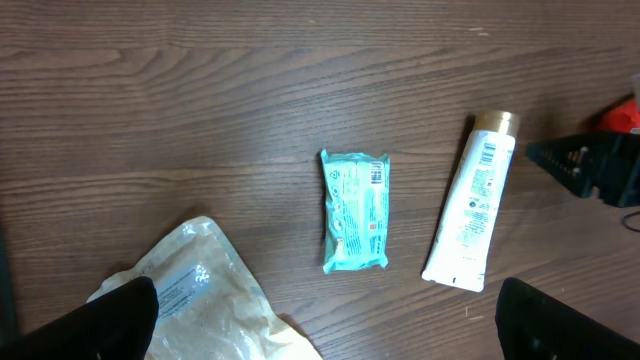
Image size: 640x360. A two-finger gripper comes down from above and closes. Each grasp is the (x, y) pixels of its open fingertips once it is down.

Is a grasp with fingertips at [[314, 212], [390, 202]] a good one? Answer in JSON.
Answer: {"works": true}

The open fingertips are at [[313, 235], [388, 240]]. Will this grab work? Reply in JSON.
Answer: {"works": true}

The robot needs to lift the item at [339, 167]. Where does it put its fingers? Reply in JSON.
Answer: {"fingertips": [[313, 209], [390, 211]]}

